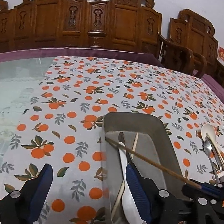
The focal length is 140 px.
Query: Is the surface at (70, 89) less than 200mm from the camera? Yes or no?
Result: no
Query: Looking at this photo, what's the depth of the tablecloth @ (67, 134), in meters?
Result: Depth: 0.281m.
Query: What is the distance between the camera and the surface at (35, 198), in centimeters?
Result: About 6.4cm.
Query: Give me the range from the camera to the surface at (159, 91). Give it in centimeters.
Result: Roughly 49.9cm from the viewpoint.
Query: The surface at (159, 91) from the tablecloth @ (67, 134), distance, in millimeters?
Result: I'd say 367mm.
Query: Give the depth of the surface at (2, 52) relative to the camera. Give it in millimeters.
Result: The surface at (2, 52) sits about 1047mm away.
